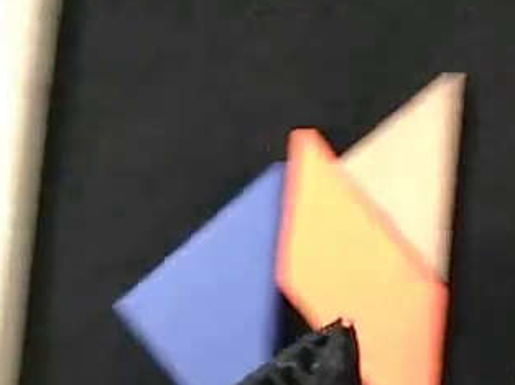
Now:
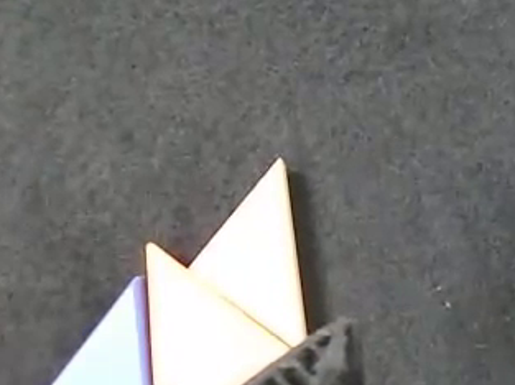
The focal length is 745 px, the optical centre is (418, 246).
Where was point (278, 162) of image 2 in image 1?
[446, 74]
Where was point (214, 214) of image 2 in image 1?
[365, 113]
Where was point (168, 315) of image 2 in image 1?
[304, 207]
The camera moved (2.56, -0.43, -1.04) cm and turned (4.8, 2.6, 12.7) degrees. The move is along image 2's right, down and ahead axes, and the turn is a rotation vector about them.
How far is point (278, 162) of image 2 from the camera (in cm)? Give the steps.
Match in image 1: (446, 74)
Lens distortion: small
Corrected for the turn = (446, 74) rotated by (-4.8, -2.6, -12.7) degrees = (381, 140)
Parallax in x = 381 - 278 = 103 px
Pixels from centre = 381 - 418 = -37 px
Depth = (focal length · move right - pixels from centre · move ahead) / parallax = (745 · 2.56 - (-37) · (-1.04)) / 103 = (1907.2 - 38.48) / 103 = 1868.72 / 103 = 18.1 cm
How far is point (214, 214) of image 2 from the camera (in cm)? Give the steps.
Match in image 1: (365, 113)
Lens distortion: small
Corrected for the turn = (365, 113) rotated by (-4.8, -2.6, -12.7) degrees = (311, 194)
Parallax in x = 311 - 214 = 97 px
Pixels from centre = 311 - 418 = -107 px
Depth = (focal length · move right - pixels from centre · move ahead) / parallax = (745 · 2.56 - (-107) · (-1.04)) / 97 = (1907.2 - 111.28) / 97 = 1795.92 / 97 = 18.5 cm
